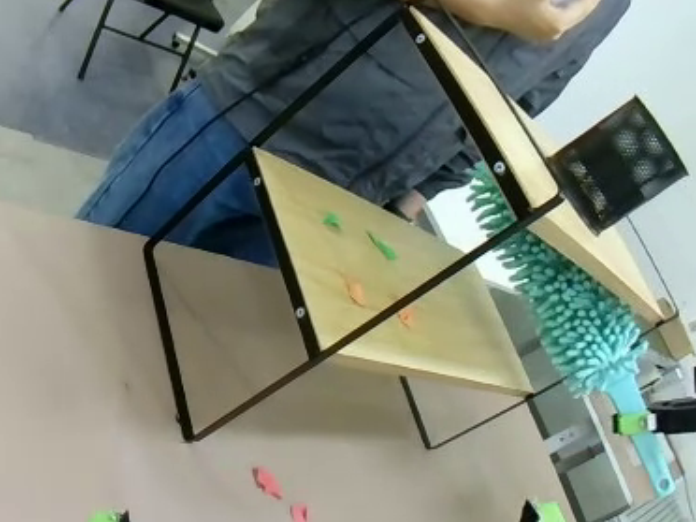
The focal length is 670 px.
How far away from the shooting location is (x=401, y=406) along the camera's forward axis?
0.863 meters

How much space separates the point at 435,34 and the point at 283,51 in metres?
0.259

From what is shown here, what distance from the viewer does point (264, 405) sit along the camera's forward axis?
665 mm

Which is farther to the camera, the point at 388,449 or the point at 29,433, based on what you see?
the point at 388,449

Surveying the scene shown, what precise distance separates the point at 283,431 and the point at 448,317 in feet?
0.665

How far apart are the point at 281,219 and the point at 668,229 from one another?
9.143 ft

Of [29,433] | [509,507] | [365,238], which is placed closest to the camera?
[29,433]

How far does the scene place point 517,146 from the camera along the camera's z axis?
465mm

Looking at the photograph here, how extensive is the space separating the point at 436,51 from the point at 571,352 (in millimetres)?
342

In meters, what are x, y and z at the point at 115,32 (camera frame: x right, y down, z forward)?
(-1.043, -1.087, 2.895)

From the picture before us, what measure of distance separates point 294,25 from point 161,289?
323 mm

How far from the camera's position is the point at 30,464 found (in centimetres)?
43.1

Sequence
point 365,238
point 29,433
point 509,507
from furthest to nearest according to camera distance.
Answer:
point 509,507 > point 365,238 > point 29,433

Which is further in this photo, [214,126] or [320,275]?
[214,126]

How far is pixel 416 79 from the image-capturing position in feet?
2.462

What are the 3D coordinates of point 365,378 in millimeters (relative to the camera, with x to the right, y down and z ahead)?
(24, 147, 841)

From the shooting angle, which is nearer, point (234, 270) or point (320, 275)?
point (320, 275)

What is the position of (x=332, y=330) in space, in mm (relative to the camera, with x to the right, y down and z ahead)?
(-12, 51, 503)

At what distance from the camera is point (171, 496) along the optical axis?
509mm

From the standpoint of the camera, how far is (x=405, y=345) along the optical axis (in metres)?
0.571

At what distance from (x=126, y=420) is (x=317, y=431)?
0.792 feet

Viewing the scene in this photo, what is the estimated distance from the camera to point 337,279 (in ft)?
1.820

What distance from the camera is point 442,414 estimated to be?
0.933 m
